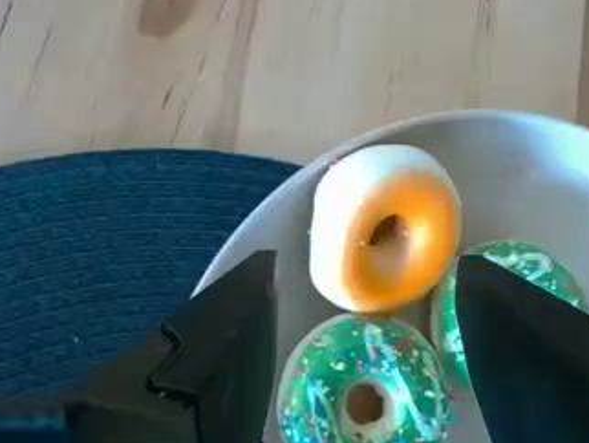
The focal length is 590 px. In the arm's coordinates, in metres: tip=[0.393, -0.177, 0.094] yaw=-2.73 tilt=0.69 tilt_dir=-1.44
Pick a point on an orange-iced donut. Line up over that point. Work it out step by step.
Orange-iced donut: at (381, 229)
Going straight down, the gripper lands at: (304, 318)
Gap right in the picture ≈ 0.019 m
Gap up in the picture ≈ 0.024 m
Picture right, in the arm's axes = (cos(yaw), sin(yaw)) = (cos(-2.73), sin(-2.73)) = (-0.916, -0.400)
Picture up, in the arm's axes = (-sin(yaw), cos(yaw)) = (0.400, -0.916)
Move = gap right * picture right + gap up * picture up = 0.019 * (-0.916, -0.400) + 0.024 * (0.400, -0.916) = (-0.008, -0.030) m
Target = tip + move = (0.393, -0.177) + (-0.008, -0.030) = (0.385, -0.207) m
Distance to move = sqrt((-0.008)^2 + (-0.030)^2) = 0.031 m
Lined up before the move (within 0.02 m)? 0.031 >= 0.02, so no
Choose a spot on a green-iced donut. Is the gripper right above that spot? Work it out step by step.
Green-iced donut: at (363, 388)
Going straight down, the gripper lands at: (304, 318)
Gap right in the picture ≈ 0.016 m
Gap up in the picture ≈ -0.020 m
Picture right, in the arm's axes = (cos(yaw), sin(yaw)) = (cos(-2.73), sin(-2.73)) = (-0.916, -0.400)
Picture up, in the arm's axes = (-sin(yaw), cos(yaw)) = (0.400, -0.916)
Move = gap right * picture right + gap up * picture up = 0.016 * (-0.916, -0.400) + (-0.020) * (0.400, -0.916) = (-0.023, 0.012) m
Target = tip + move = (0.393, -0.177) + (-0.023, 0.012) = (0.370, -0.165) m
Distance to move = sqrt((-0.023)^2 + 0.012^2) = 0.026 m
Lined up (within 0.02 m)? 0.026 >= 0.02, so no
